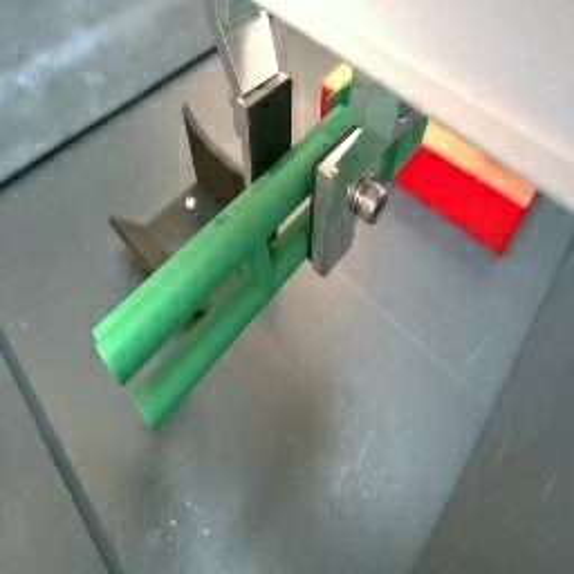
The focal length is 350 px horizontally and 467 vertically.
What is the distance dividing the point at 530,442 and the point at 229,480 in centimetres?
20.3

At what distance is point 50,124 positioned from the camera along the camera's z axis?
1.392 ft

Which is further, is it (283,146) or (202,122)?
(202,122)

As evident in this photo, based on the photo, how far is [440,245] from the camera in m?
0.346

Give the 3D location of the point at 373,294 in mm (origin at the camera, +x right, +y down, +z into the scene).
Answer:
(85, 5, 322)

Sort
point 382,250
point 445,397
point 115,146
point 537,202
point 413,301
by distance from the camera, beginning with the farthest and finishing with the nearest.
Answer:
point 115,146 > point 537,202 > point 382,250 > point 413,301 > point 445,397

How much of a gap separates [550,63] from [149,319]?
0.096 metres

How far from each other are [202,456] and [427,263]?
24.1 centimetres

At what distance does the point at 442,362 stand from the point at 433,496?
0.273 ft

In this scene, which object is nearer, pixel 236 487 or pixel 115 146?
pixel 236 487

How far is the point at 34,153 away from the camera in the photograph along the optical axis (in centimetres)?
41.6

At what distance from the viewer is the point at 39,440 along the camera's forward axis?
0.842ft

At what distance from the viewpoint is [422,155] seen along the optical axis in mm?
349

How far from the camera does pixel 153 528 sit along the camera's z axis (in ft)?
0.786

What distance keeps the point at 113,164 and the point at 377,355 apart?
0.346 m

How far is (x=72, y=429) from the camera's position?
0.273 m

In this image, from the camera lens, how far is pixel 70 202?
15.41 inches

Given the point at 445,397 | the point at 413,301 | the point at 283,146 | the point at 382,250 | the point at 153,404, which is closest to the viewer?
the point at 153,404

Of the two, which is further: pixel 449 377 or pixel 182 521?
pixel 449 377

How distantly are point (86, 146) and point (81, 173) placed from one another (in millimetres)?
39

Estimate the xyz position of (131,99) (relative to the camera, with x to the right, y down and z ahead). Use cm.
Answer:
(-20.2, -19.1, 47.1)

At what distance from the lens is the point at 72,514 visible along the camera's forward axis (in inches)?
9.18

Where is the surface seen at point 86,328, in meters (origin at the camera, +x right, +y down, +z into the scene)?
(-0.176, 0.028, 0.315)
